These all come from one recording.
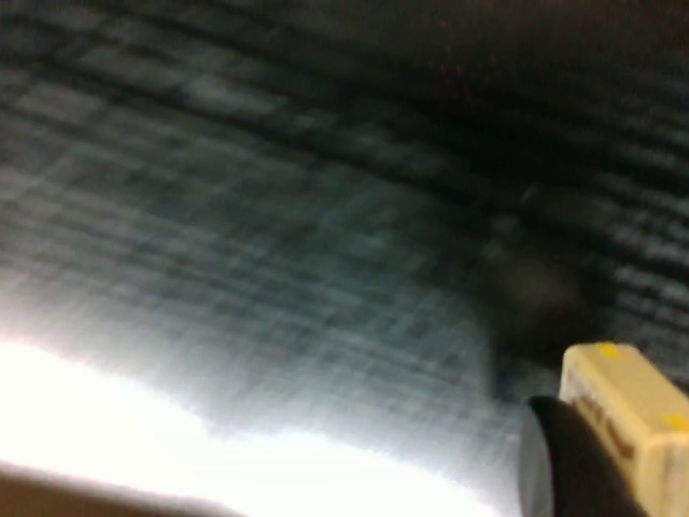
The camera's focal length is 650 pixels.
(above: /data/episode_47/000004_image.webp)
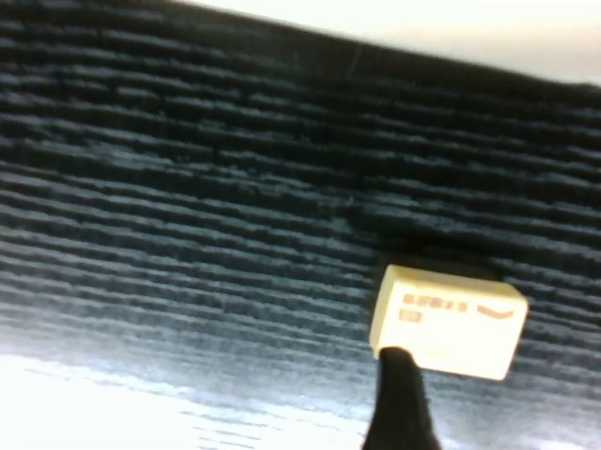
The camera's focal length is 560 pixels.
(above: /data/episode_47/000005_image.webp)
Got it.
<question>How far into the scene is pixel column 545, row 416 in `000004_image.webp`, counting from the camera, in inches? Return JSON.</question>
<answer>{"estimate_in": 4.1}</answer>
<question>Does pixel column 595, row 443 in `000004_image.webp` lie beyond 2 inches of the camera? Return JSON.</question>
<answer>{"estimate": true}</answer>
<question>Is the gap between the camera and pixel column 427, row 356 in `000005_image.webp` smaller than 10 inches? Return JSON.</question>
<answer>{"estimate": true}</answer>
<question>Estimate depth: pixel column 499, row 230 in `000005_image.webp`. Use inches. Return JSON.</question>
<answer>{"estimate_in": 5.1}</answer>
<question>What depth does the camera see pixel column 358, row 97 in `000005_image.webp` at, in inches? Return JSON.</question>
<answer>{"estimate_in": 4.7}</answer>
